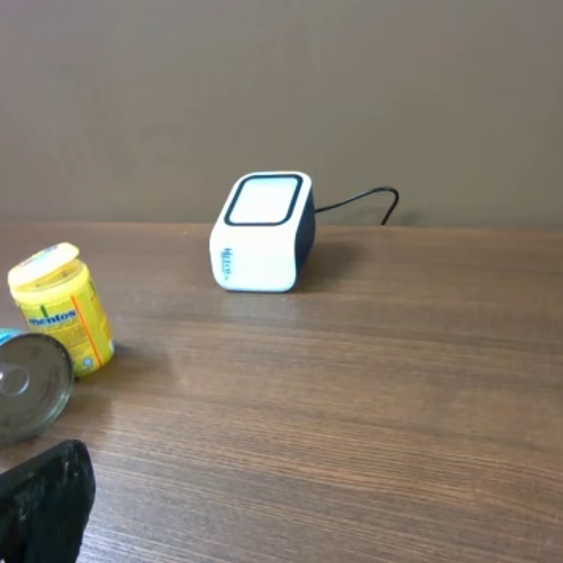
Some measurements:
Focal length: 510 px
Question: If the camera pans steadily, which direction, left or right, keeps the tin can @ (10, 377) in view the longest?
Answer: Left

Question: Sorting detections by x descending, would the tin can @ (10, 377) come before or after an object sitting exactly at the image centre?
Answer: After

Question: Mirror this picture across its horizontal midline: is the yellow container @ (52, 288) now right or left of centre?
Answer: Left

